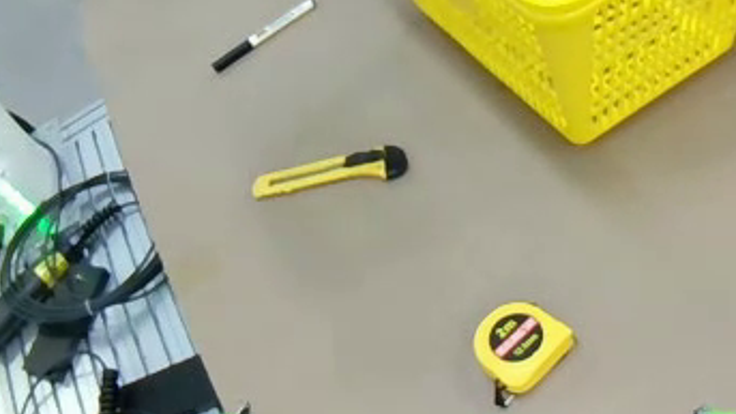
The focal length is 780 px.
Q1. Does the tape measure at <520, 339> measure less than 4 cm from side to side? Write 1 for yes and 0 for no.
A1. 0

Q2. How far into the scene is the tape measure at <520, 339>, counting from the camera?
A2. 53 cm

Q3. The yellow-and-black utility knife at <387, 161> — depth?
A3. 68 cm

